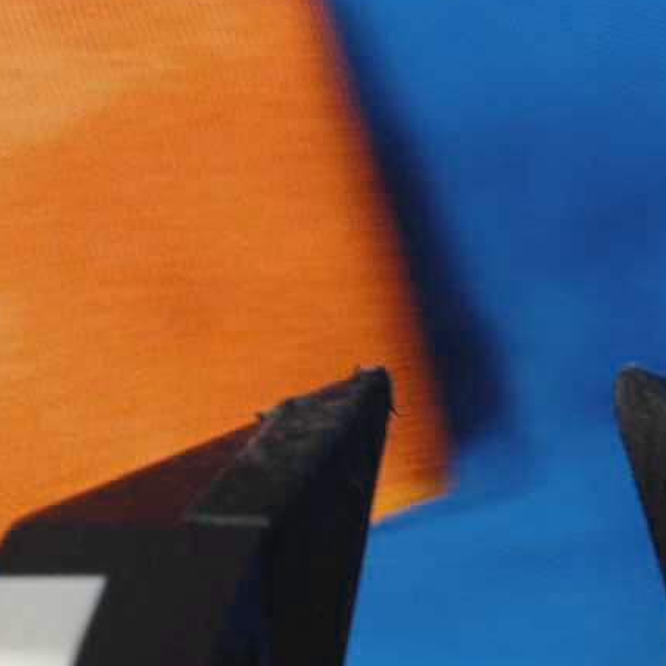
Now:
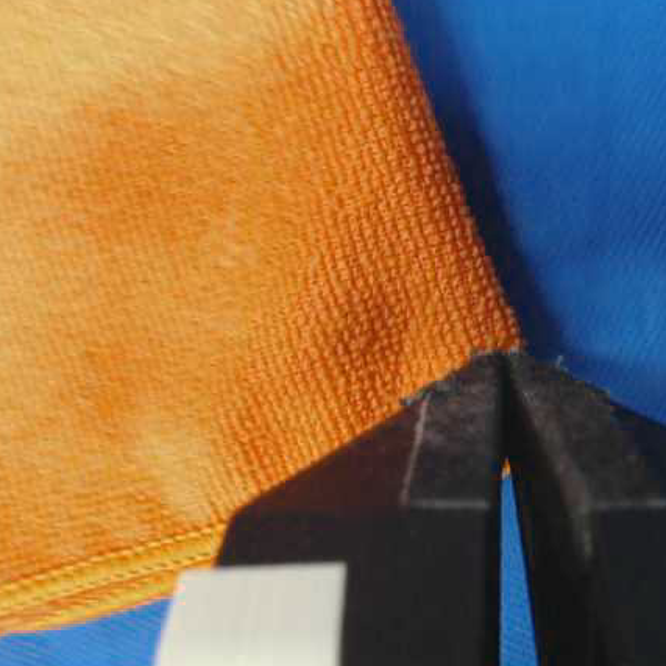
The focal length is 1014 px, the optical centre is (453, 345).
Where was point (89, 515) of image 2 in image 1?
hidden
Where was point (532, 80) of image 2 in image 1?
[479, 158]
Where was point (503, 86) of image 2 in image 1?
[457, 163]
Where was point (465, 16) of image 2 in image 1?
[427, 112]
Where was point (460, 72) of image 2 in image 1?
[425, 154]
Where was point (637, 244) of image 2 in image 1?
[564, 279]
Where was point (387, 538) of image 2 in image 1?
on the gripper
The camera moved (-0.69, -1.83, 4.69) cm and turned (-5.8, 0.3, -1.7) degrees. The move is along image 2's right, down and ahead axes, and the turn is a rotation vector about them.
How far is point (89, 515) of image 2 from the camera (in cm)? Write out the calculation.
In image 1: hidden, so can't triangulate
Depth: about 17.2 cm
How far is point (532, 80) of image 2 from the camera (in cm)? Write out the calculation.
In image 1: (479, 158)
Lens distortion: small
With the camera's turn undone = (479, 158) rotated by (5.8, -0.3, 1.7) degrees = (481, 50)
Parallax in x = 481 - 532 = -51 px
Pixels from centre = 481 - 453 = 28 px
Depth = (focal length * move right - pixels from centre * move ahead) / parallax = (1014 * (-0.69) - 28 * 4.69) / (-51) = (-699.66 - 131.32) / (-51) = -830.98 / (-51) = 16.3 cm
